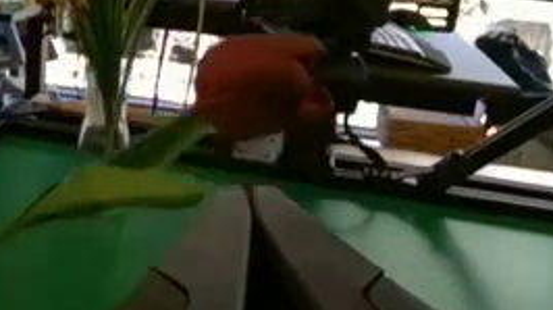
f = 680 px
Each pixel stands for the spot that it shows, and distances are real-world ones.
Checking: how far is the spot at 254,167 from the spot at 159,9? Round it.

41 cm

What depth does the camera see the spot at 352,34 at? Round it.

70 cm

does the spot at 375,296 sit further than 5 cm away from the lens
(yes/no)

yes

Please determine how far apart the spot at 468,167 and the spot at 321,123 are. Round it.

16 cm

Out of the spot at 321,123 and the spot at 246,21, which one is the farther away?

the spot at 246,21

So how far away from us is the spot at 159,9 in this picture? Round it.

107 cm

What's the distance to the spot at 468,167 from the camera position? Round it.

77 cm

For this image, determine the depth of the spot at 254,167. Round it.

79 cm

